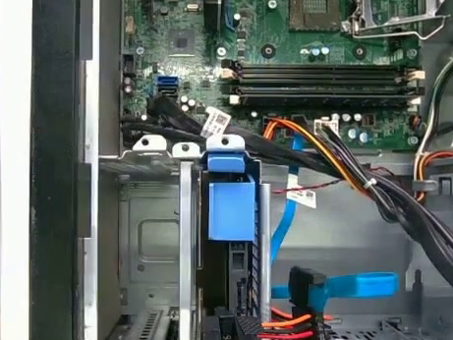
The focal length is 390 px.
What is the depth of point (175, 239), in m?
0.335
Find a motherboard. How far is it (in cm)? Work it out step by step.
Location: (237, 28)
Endpoints: (123, 47), (419, 47)
Size in pixels = 419 - 123 = 296 px
Physical size ≈ 24.5 cm
Distance = focal length · physical size / size in pixels = 390 · 24.5 / 296 = 32.3 cm
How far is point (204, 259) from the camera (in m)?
0.183
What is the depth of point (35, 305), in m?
0.161
